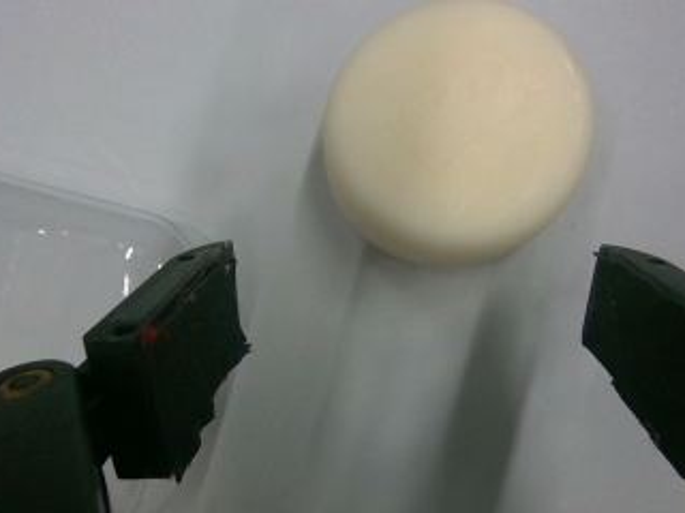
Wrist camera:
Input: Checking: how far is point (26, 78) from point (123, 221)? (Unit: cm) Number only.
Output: 6.7
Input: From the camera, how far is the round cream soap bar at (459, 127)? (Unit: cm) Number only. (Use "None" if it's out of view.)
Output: 10.5
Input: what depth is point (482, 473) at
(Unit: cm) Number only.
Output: 13.1
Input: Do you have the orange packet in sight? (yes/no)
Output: No
